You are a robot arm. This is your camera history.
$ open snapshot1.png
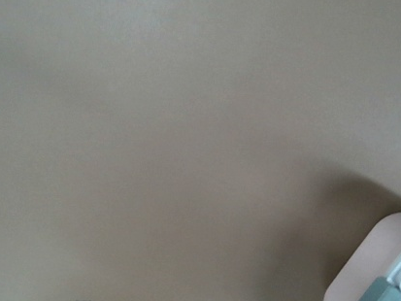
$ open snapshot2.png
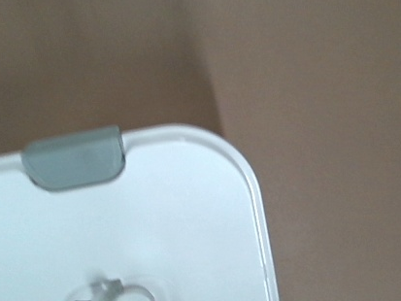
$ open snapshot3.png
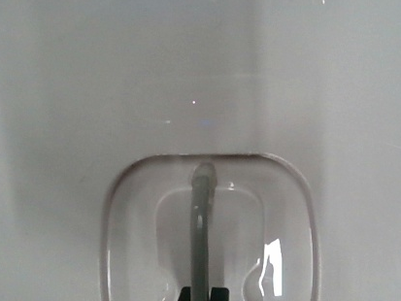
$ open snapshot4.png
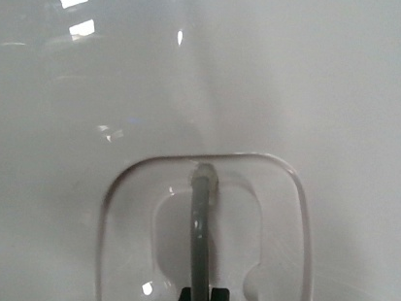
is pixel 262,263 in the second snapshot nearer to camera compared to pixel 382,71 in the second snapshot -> Yes
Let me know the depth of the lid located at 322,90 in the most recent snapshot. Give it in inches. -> 6.4 inches
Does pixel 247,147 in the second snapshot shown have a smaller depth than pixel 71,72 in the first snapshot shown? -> Yes
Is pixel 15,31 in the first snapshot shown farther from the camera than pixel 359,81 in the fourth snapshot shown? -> Yes
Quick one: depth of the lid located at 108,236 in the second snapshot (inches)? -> 10.5 inches
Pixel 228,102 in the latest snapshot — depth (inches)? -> 6.4 inches
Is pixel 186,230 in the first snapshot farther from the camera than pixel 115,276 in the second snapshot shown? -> Yes
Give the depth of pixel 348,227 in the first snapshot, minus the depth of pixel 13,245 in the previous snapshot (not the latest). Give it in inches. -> 12.8 inches
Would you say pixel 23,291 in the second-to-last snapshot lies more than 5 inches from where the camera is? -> Yes
